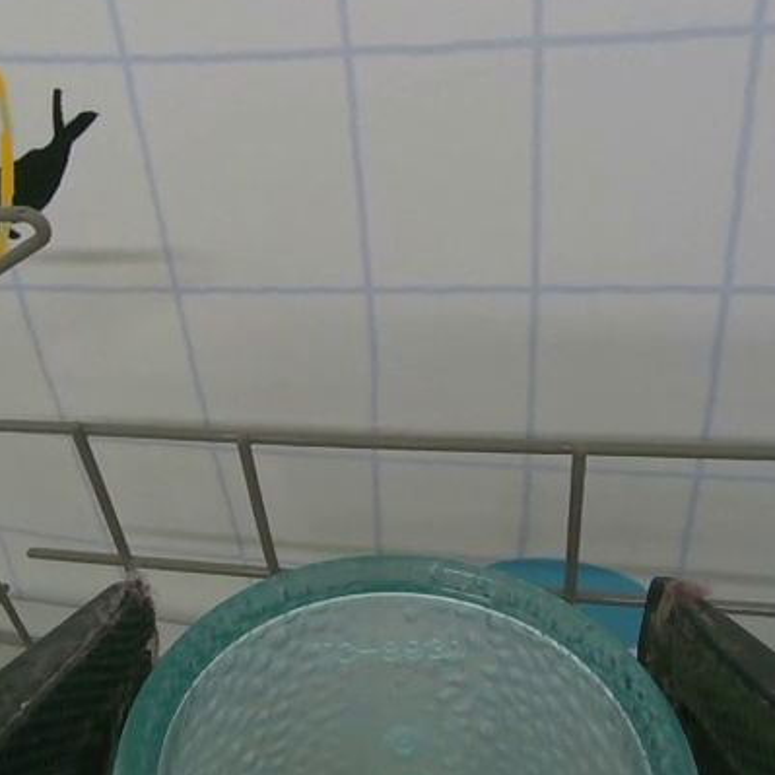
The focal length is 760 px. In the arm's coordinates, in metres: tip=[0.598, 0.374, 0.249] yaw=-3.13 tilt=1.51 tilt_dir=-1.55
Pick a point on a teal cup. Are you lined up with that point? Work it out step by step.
Teal cup: at (401, 706)
Spot straight below the gripper: (394, 624)
Gap right in the picture ~ 0.000 m
Gap up in the picture ~ -0.011 m
Picture right, in the arm's axes = (cos(yaw), sin(yaw)) = (cos(-3.13), sin(-3.13)) = (-1.000, -0.012)
Picture up, in the arm's axes = (-sin(yaw), cos(yaw)) = (0.012, -1.000)
Move = gap right * picture right + gap up * picture up = 0.000 * (-1.000, -0.012) + (-0.011) * (0.012, -1.000) = (0.000, 0.011) m
Goal = tip + move = (0.598, 0.374) + (0.000, 0.011) = (0.598, 0.385) m
Distance to move = sqrt(0.000**2 + 0.011**2) = 0.011 m
Lined up (within 0.02 m)? 0.011 < 0.02, so yes
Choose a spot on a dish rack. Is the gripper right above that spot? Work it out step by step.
Dish rack: at (391, 445)
Spot straight below the gripper: (394, 624)
Gap right in the picture ~ -0.013 m
Gap up in the picture ~ 0.190 m
Picture right, in the arm's axes = (cos(yaw), sin(yaw)) = (cos(-3.13), sin(-3.13)) = (-1.000, -0.012)
Picture up, in the arm's axes = (-sin(yaw), cos(yaw)) = (0.012, -1.000)
Move = gap right * picture right + gap up * picture up = -0.013 * (-1.000, -0.012) + 0.190 * (0.012, -1.000) = (0.015, -0.190) m
Goal = tip + move = (0.598, 0.374) + (0.015, -0.190) = (0.613, 0.184) m
Distance to move = sqrt(0.015**2 + (-0.190)**2) = 0.191 m
Lined up (within 0.02 m)? 0.191 >= 0.02, so no
